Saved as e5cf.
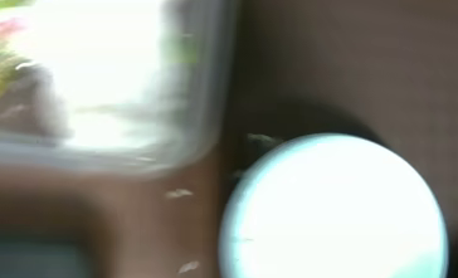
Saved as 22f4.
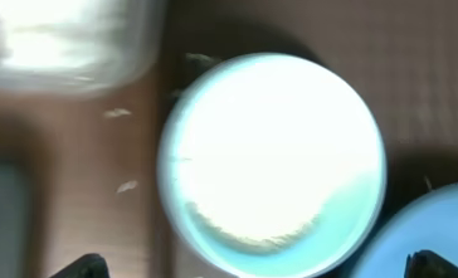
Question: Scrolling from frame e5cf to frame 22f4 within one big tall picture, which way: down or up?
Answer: down

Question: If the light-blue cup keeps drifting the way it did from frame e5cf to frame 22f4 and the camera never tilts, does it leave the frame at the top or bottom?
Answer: top

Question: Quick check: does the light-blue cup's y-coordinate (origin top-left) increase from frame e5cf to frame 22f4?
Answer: no

